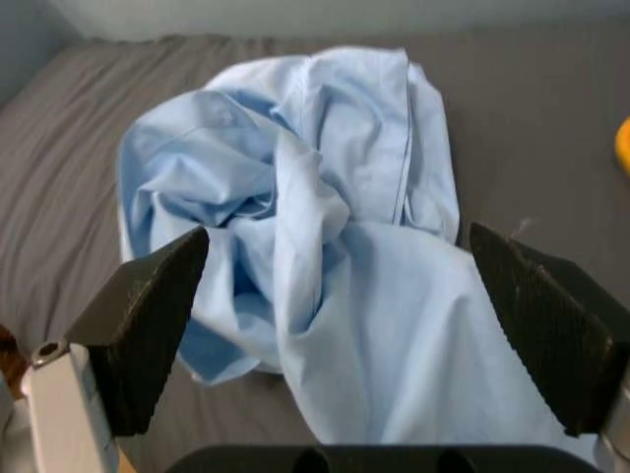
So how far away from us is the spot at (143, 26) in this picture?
Roughly 31.1 in.
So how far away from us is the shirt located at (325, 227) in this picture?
Roughly 7.2 in.
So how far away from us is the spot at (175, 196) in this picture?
Roughly 9.9 in.
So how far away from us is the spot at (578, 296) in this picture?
Roughly 3.1 in.
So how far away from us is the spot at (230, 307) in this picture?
Roughly 8.1 in.
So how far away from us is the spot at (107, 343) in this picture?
Roughly 2.7 in.
